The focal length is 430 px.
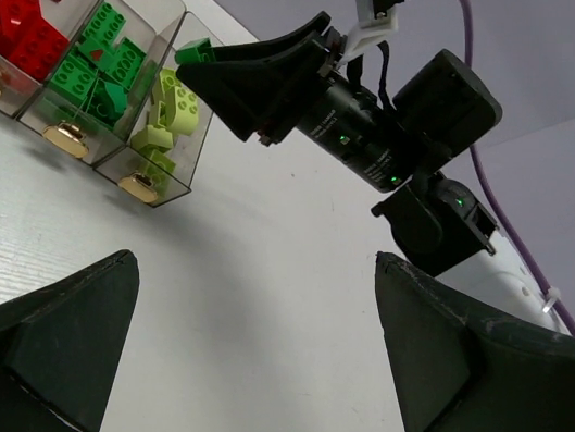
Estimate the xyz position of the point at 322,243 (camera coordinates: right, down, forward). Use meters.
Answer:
(0.056, 0.044, 0.702)

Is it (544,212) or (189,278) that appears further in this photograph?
(544,212)

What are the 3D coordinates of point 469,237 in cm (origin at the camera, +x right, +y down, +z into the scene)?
(13.9, 1.7, 33.3)

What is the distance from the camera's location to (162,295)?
0.444 meters

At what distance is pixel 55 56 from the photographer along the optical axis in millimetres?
368

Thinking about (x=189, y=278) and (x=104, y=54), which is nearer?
(x=104, y=54)

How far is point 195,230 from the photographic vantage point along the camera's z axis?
0.501 m

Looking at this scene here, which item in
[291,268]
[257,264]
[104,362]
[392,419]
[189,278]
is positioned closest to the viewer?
[104,362]

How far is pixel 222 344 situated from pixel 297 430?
165mm

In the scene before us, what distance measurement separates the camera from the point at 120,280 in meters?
0.130

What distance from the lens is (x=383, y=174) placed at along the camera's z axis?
365 mm

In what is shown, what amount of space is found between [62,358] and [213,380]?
0.399m

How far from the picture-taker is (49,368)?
9.0 cm

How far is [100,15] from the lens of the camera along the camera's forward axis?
0.454m

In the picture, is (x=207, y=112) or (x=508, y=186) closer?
(x=207, y=112)

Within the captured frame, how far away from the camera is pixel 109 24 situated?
1.520 ft

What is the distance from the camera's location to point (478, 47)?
722mm

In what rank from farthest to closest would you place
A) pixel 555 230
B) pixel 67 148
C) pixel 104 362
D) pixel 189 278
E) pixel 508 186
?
pixel 508 186 > pixel 555 230 > pixel 189 278 > pixel 67 148 > pixel 104 362

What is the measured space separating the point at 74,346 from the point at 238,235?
1.493 feet

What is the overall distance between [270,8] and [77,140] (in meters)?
0.423

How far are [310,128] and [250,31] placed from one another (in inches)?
16.84

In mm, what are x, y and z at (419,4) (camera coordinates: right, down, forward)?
(201, -322, 653)

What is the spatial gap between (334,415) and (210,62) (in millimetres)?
507
